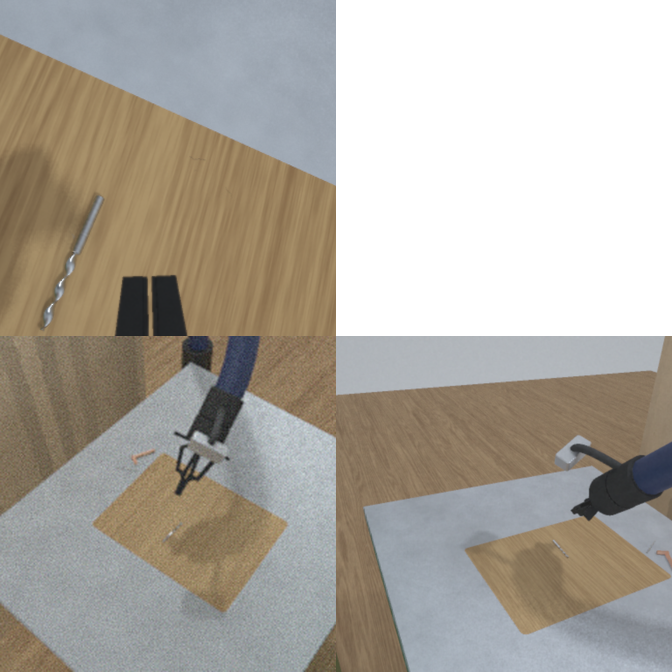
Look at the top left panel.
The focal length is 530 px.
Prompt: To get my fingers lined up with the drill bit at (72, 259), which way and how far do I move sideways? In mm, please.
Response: It comes to 32mm to the left.

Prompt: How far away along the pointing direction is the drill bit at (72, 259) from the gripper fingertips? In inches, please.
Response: That'd be 3.4in.

